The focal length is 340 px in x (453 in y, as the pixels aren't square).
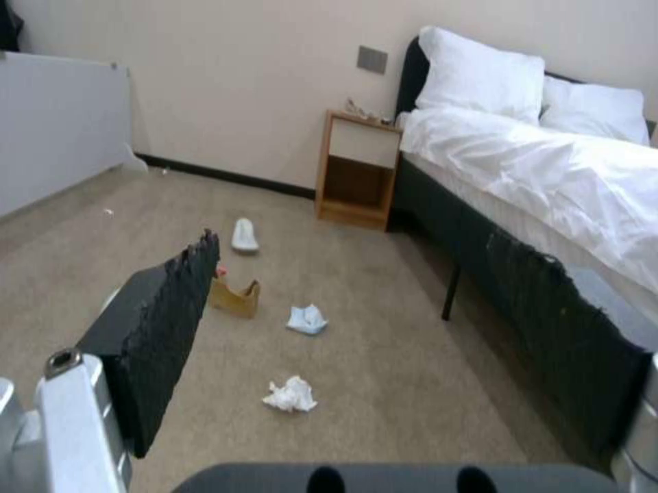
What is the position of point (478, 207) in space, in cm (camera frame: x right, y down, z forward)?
(48.1, -9.6, 108.1)

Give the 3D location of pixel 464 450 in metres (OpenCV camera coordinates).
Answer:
(0.310, 0.352, 0.765)

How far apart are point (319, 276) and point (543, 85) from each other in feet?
5.280

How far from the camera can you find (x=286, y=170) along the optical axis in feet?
6.870

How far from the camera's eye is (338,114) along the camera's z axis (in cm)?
174.0

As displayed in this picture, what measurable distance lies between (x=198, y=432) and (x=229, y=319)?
1.092 ft

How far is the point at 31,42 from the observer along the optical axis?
1815 millimetres

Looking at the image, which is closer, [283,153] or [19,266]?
[19,266]

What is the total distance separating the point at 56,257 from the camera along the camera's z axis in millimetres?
1037

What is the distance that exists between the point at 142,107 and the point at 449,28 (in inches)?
72.41

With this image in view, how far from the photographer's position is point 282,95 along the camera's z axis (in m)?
1.990

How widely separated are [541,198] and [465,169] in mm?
393

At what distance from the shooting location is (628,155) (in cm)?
64.5

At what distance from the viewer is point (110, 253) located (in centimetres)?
112.5

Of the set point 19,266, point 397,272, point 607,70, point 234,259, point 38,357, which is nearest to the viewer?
point 38,357

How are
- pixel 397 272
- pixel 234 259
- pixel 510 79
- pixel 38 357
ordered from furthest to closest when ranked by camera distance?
pixel 510 79 → pixel 397 272 → pixel 234 259 → pixel 38 357

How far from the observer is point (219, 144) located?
201.9cm

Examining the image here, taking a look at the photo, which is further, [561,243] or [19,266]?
[19,266]

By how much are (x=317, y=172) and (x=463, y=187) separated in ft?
3.619

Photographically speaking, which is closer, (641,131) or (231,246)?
(231,246)

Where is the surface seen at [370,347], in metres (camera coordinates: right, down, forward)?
(0.123, 0.228, 1.009)

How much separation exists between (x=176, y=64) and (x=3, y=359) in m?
1.540

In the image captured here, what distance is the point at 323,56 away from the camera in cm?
195.8
